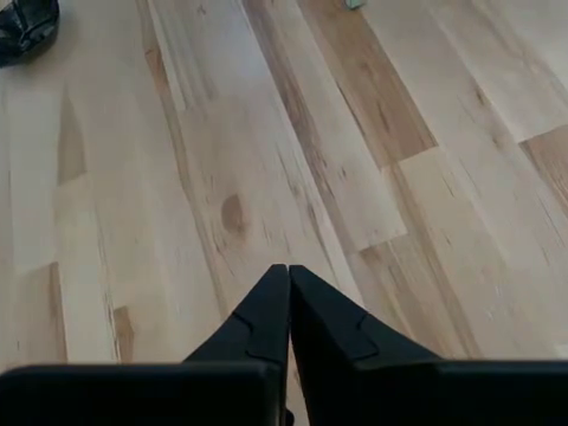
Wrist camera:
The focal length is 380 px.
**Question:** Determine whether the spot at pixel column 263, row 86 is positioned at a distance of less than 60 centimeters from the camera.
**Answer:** yep

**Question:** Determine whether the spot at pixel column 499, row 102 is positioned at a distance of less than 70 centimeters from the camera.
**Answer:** yep

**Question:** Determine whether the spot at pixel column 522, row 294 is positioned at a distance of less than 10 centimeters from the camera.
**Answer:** nope

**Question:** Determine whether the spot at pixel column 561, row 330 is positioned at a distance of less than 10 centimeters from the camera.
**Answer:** nope

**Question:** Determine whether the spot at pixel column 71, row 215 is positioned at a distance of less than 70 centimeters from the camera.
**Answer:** yep

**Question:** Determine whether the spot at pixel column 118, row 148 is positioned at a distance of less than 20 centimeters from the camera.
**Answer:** nope

